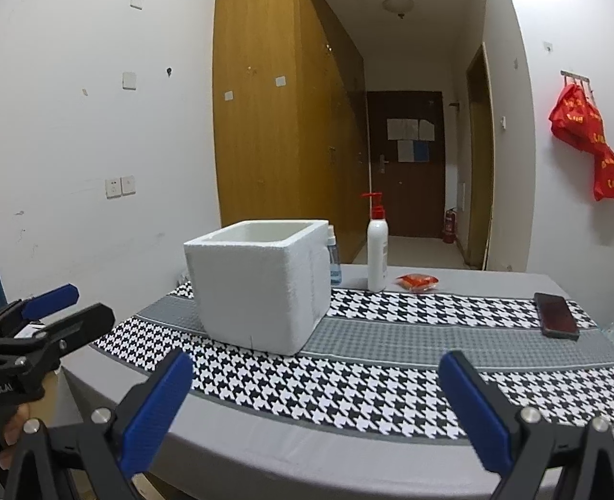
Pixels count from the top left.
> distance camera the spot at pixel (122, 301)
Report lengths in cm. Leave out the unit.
118
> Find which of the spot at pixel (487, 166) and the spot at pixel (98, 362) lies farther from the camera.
spot at pixel (487, 166)
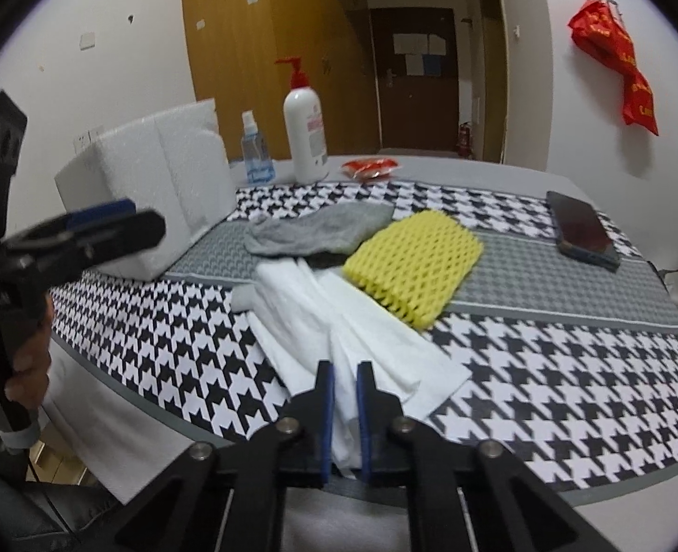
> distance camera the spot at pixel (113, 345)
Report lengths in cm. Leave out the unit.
19
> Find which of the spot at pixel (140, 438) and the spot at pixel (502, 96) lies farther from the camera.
spot at pixel (502, 96)
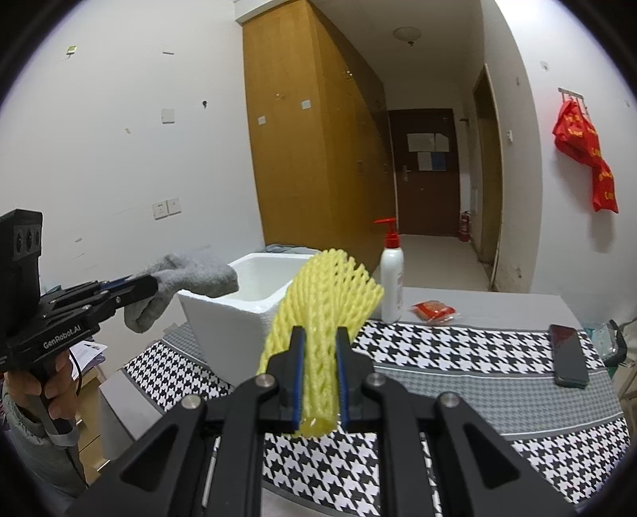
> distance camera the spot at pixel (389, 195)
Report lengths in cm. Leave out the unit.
326
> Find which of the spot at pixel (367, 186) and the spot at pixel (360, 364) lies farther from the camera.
spot at pixel (367, 186)
